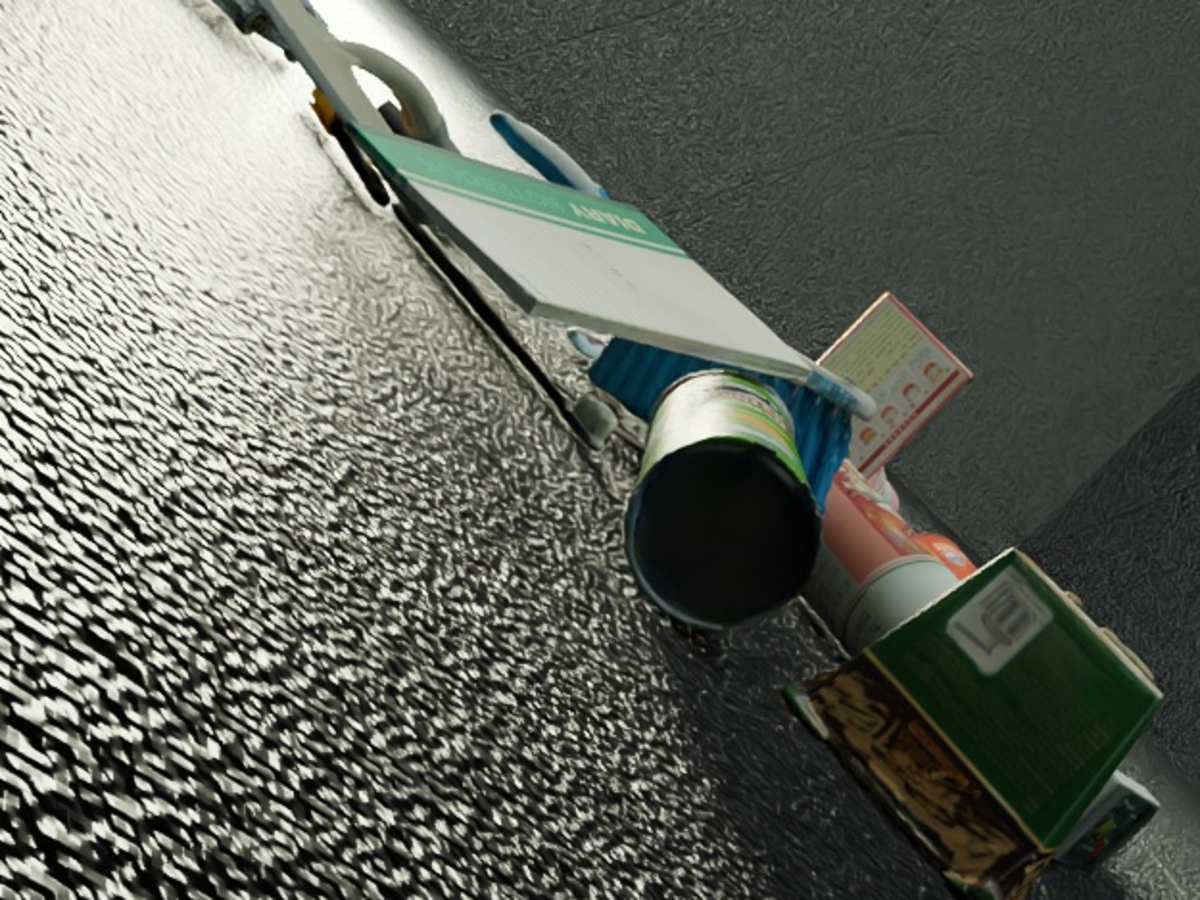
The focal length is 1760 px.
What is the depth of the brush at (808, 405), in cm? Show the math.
Edges: (489, 122), (858, 426)
Actual span across the line of sight ≈ 26.0 cm
Span in the image = √((858 - 489)² + (426 - 122)²) = 478 px
Depth = focal length · actual span / span in the image = 1760 · 26.0 / 478 = 95.7 cm
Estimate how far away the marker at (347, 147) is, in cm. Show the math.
Edges: (312, 93), (389, 205)
Actual span across the line of sight ≈ 6.8 cm
Span in the image = √((389 - 312)² + (205 - 93)²) = 136 px
Depth = focal length · actual span / span in the image = 1760 · 6.8 / 136 = 88.0 cm
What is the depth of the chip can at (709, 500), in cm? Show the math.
Edges: (714, 369), (714, 632)
Actual span across the line of sight ≈ 10.9 cm
Span in the image = 632 - 369 = 263 px
Depth = focal length · actual span / span in the image = 1760 · 10.9 / 263 = 72.9 cm
